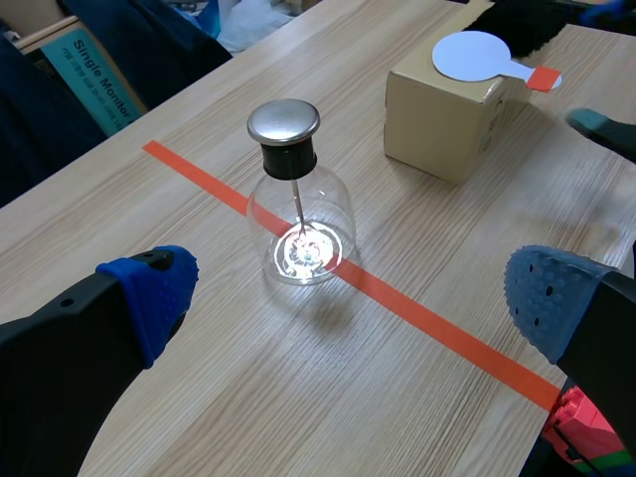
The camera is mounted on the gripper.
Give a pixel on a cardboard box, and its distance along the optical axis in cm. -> (442, 113), 36.3 cm
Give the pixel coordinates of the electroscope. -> (299, 204)
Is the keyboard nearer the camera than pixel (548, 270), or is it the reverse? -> This photo doesn't show any keyboard.
